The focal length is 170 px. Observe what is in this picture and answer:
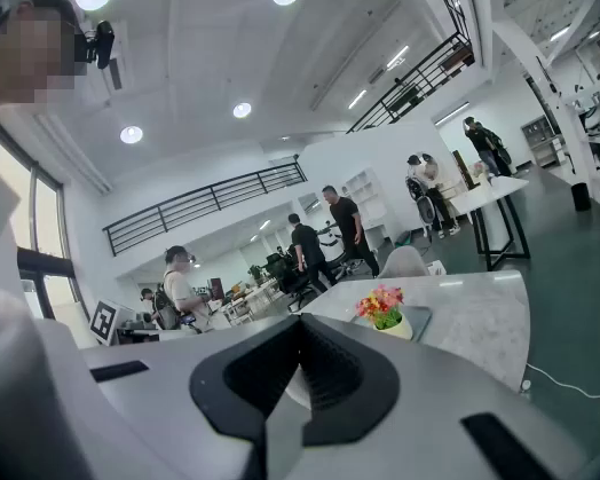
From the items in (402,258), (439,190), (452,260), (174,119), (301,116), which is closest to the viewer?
(402,258)

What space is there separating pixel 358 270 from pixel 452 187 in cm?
239.8

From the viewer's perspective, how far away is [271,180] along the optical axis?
5108 millimetres

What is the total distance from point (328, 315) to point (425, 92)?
5418mm

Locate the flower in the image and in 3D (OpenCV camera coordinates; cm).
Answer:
[384,311], at (26.6, 22.9, 49.9)

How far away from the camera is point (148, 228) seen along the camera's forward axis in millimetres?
3424

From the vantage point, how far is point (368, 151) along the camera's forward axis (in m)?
3.51

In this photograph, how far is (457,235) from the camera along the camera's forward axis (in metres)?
2.27

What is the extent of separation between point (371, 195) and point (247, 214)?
3282 millimetres

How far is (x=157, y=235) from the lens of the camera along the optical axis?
3.52 metres

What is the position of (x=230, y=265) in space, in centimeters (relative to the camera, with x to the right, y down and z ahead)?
(-234.2, 86.6, 562.9)

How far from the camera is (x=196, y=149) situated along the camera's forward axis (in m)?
4.29

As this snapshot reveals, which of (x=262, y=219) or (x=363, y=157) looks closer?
(x=363, y=157)

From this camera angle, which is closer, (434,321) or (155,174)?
(434,321)

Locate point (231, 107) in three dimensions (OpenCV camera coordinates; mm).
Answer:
(-2036, -3881, 4100)

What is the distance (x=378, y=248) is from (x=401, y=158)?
2.19 metres

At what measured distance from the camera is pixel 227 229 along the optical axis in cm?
450.7

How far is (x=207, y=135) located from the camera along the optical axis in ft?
14.27
